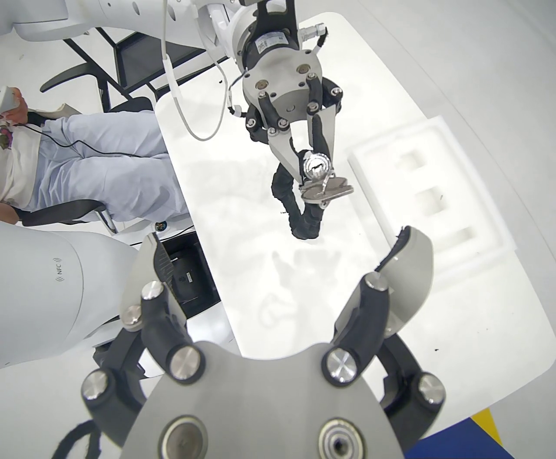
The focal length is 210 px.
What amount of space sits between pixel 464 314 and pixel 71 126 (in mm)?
1183

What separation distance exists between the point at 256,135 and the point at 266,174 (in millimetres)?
308

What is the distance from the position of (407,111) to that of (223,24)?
1.474 ft

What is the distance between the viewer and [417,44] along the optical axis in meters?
1.124

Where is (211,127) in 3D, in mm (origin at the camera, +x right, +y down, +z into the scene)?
(-158, -251, 545)

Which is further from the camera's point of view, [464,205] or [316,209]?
[464,205]

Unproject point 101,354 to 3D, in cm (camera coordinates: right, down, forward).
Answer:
(-64.3, 50.0, 74.8)

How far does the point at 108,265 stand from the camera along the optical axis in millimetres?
392

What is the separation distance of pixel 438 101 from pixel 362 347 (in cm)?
148.8

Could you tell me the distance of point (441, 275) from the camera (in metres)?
0.368

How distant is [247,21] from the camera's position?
0.198 meters

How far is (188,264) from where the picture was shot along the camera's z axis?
850 mm

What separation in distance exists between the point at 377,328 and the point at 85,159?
87.6cm

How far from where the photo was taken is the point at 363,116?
48.2 cm

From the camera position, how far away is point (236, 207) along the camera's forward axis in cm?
49.6

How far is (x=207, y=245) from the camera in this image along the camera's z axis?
0.491m

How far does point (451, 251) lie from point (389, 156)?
0.723 ft

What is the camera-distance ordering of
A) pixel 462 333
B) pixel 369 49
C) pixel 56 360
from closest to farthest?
1. pixel 462 333
2. pixel 369 49
3. pixel 56 360

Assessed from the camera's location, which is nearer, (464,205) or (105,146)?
(464,205)

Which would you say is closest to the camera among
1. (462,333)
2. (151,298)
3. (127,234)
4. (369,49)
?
(151,298)

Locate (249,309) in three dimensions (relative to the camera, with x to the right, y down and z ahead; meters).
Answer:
(-0.047, 0.189, 0.451)

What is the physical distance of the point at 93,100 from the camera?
1535mm

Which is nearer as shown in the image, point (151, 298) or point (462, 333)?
point (151, 298)
